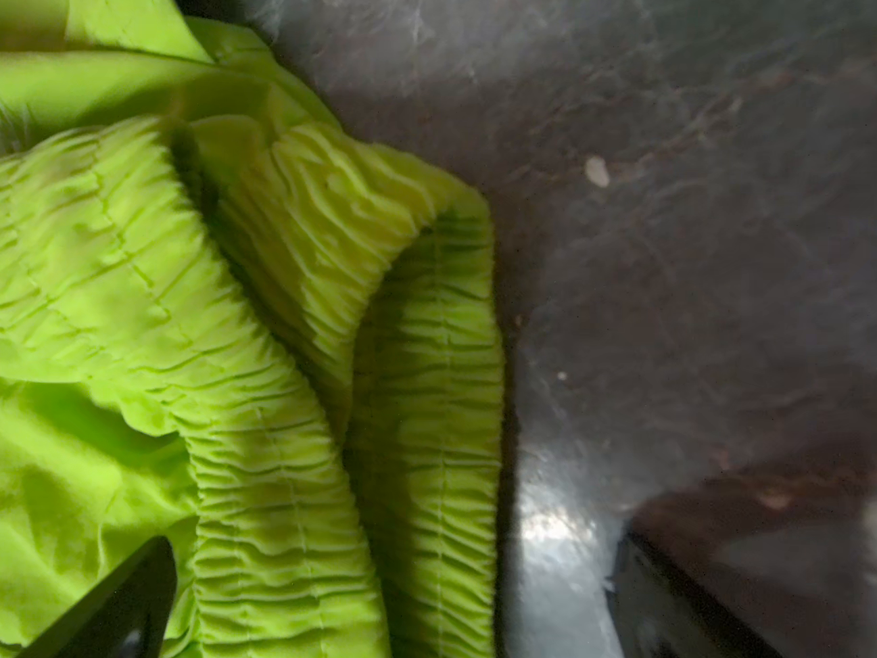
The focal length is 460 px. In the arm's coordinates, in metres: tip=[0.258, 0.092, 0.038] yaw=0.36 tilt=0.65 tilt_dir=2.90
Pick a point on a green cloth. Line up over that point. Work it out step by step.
Green cloth: at (149, 305)
Going straight down, the gripper lands at: (413, 533)
Error right in the picture ~ -0.033 m
Error up in the picture ~ 0.052 m
Picture right, in the arm's axes = (cos(yaw), sin(yaw)) = (cos(0.36), sin(0.36)) = (0.936, 0.352)
Picture up, in the arm's axes = (-sin(yaw), cos(yaw)) = (-0.352, 0.936)
Move = error right * picture right + error up * picture up = -0.033 * (0.936, 0.352) + 0.052 * (-0.352, 0.936) = (-0.049, 0.037) m
Goal = tip + move = (0.258, 0.092) + (-0.049, 0.037) = (0.209, 0.129) m
Distance to move = sqrt((-0.049)**2 + 0.037**2) = 0.061 m
Lined up already (within 0.02 m)? 0.061 >= 0.02, so no
